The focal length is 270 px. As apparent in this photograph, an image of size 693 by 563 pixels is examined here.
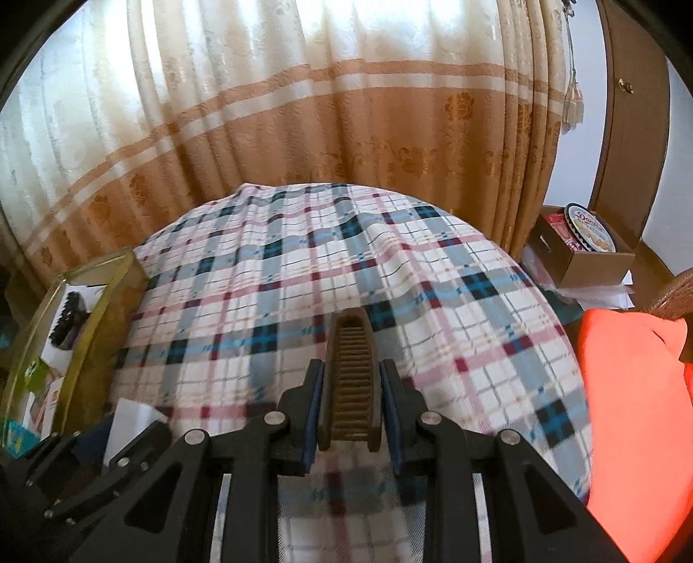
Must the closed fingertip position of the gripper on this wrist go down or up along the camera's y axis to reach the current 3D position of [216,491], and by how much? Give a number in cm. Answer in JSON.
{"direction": "down", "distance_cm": 2.2}

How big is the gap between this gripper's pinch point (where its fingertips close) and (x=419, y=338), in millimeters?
52

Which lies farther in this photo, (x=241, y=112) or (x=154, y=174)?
(x=154, y=174)

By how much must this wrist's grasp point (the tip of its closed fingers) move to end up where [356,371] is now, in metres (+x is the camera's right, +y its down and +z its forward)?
(0.002, -0.005, -0.020)

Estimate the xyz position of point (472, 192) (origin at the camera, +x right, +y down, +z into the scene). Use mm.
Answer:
(324, -276, 608)

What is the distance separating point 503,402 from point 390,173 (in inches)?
22.95

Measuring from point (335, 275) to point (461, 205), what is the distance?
1.990ft

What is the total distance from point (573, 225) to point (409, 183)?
0.56 meters

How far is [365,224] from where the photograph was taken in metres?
0.25

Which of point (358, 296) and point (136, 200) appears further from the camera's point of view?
point (136, 200)

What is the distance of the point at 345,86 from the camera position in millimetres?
380

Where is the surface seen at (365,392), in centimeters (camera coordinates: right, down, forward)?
(0.6, 3.8, 10.2)

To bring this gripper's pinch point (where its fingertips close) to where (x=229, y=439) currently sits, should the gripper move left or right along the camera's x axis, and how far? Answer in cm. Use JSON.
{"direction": "left", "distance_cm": 3.9}

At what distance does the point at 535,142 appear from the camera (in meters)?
0.45

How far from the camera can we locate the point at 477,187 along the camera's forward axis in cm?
57.9

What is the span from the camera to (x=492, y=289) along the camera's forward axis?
17.1 cm

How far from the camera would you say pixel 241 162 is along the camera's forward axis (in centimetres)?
45.1

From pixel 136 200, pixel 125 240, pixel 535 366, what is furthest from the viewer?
pixel 125 240

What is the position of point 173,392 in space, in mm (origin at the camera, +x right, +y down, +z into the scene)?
(-129, 69, 156)

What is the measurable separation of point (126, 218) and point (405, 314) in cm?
79.5

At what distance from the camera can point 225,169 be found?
46.1 centimetres

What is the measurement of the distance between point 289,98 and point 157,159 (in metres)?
0.34

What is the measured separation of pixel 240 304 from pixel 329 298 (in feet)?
0.25

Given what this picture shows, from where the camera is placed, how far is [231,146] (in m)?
0.43

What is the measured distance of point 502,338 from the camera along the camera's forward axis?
0.472 feet

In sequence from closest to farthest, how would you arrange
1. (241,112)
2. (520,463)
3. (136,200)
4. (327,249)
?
1. (520,463)
2. (327,249)
3. (241,112)
4. (136,200)

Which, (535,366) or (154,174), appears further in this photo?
(154,174)
